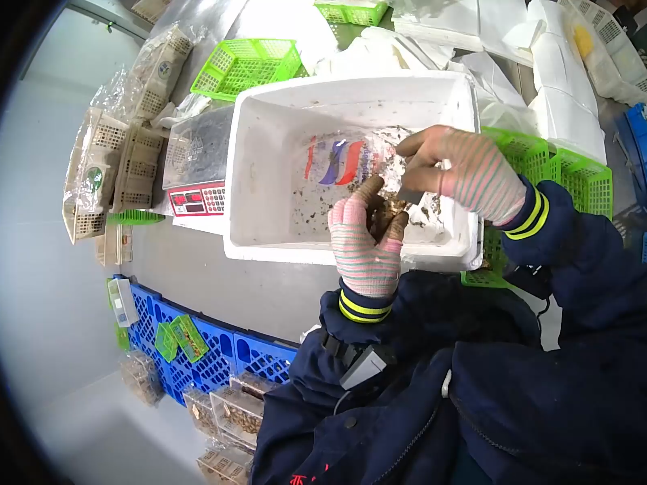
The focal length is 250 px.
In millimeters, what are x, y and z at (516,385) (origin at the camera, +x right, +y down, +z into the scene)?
(155, 122, 134)

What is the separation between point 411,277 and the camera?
52.5cm

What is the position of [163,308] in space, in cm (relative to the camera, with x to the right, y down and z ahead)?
(-130.6, 51.4, 165.1)

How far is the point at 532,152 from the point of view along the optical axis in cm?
41.1

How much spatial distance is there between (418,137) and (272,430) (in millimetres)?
391

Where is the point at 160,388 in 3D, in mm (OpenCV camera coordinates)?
(-1718, 1445, 1791)

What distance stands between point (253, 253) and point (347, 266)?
0.689 ft

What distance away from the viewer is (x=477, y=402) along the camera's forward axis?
0.14 meters

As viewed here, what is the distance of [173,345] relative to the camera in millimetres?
1602

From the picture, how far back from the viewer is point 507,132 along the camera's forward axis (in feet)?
1.25

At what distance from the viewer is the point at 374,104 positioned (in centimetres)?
42.1

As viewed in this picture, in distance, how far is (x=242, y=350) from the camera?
146.3cm

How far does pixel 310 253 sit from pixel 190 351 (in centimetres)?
170.3

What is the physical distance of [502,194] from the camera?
0.17m

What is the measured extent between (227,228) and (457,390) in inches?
15.96

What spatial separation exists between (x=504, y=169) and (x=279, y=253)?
339 millimetres

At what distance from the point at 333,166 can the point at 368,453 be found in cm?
55.9

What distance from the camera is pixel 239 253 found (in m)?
0.41
